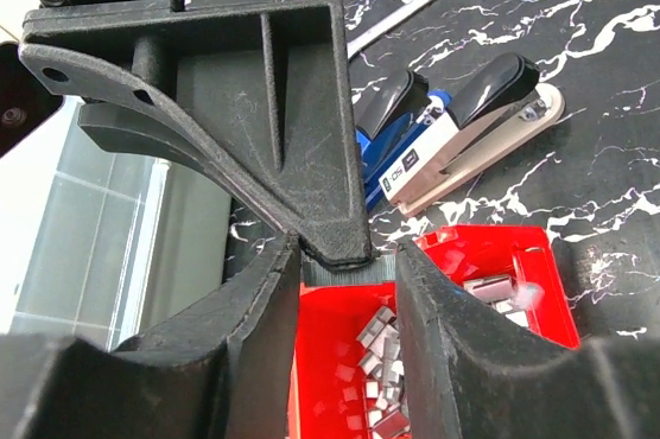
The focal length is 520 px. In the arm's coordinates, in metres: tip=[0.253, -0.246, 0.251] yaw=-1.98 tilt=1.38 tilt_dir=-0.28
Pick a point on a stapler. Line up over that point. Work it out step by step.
Stapler: at (506, 107)
Where the gripper would land: (346, 247)
Offset right in the image ≈ 0.002 m
Offset up in the image ≈ 0.162 m
Image right, in the arm's axes = (cos(yaw), sin(yaw)) = (cos(-1.98), sin(-1.98)) = (-0.398, -0.917)
Image up, in the arm's axes = (-sin(yaw), cos(yaw)) = (0.917, -0.398)
Move = offset right × image right + offset up × image up = 0.002 × (-0.398, -0.917) + 0.162 × (0.917, -0.398) = (0.148, -0.066) m
New position = tip + move = (0.253, -0.246) + (0.148, -0.066) = (0.401, -0.312) m
Length of the move = √(0.148² + (-0.066)²) = 0.162 m
Lined up already (within 0.02 m)? 0.162 ≥ 0.02, so no
